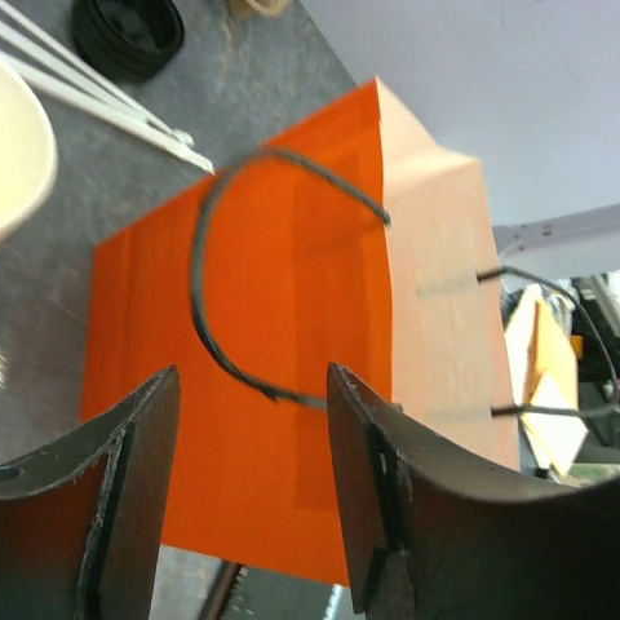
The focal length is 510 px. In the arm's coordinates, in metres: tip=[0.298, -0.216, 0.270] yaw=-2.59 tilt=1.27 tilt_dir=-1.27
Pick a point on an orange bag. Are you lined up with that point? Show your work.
Orange bag: at (314, 284)
Going straight down, the gripper lands at: (19, 430)
Offset right in the picture ~ 0.062 m
Offset up in the picture ~ 0.052 m
Picture right, in the arm's axes = (cos(yaw), sin(yaw)) = (cos(-2.59), sin(-2.59)) = (-0.852, -0.524)
Picture up, in the arm's axes = (-sin(yaw), cos(yaw)) = (0.524, -0.852)
Move = offset right * picture right + offset up * picture up = 0.062 * (-0.852, -0.524) + 0.052 * (0.524, -0.852) = (-0.026, -0.077) m
New position = tip + move = (0.298, -0.216) + (-0.026, -0.077) = (0.272, -0.293) m
Length of the move = sqrt((-0.026)**2 + (-0.077)**2) = 0.081 m
Lined up (within 0.02 m)? 0.081 >= 0.02, so no
